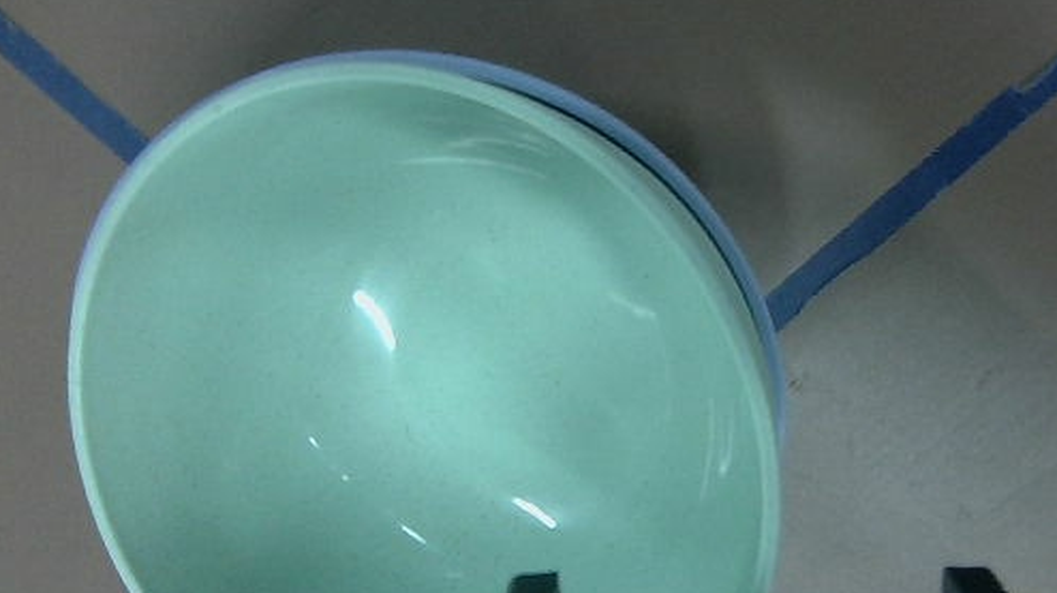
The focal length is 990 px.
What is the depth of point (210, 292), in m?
0.224
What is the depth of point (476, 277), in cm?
26.0
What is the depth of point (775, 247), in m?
0.265
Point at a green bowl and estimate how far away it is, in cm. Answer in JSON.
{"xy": [420, 341], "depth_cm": 26.4}
